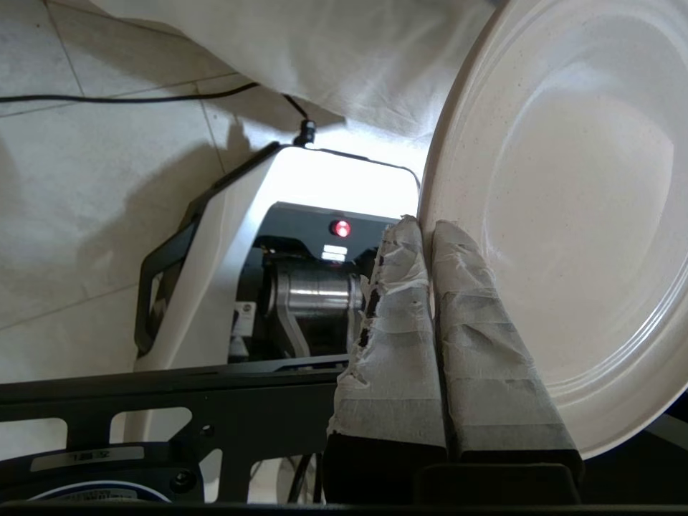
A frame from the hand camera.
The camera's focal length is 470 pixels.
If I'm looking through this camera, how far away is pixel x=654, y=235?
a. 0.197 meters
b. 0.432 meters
a
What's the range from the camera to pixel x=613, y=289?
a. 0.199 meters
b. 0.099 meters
a
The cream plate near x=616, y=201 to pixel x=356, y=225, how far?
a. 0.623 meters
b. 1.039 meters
a
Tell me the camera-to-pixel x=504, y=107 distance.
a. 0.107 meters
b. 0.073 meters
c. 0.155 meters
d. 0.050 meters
c
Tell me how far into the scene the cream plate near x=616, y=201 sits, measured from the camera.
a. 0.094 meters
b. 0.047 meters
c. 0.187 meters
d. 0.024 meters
c
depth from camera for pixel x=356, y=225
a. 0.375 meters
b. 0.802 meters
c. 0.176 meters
b
